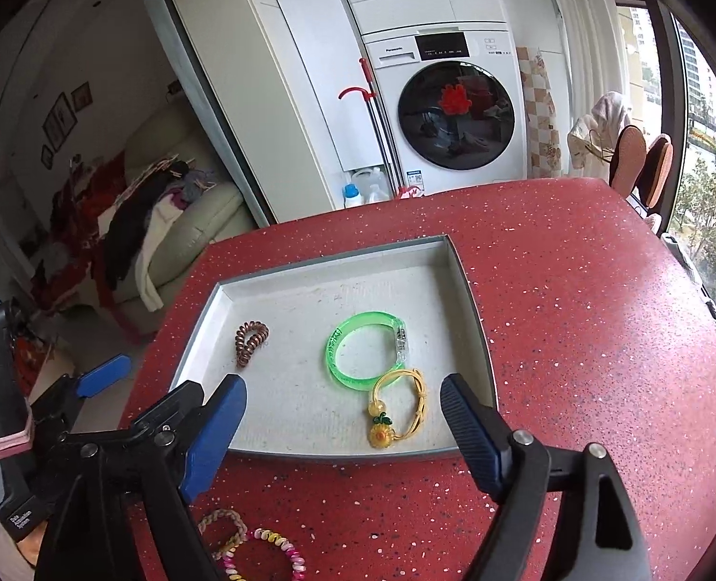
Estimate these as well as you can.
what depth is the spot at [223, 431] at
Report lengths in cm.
Approximately 8.3 cm.
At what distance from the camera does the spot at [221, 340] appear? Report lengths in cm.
Approximately 31.9 cm.
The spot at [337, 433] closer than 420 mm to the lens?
Yes.
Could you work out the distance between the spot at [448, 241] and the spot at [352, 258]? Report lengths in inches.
It comes to 4.1 in.
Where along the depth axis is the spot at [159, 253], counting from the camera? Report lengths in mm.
It's roughly 873 mm from the lens.
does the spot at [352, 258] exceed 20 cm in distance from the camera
Yes.
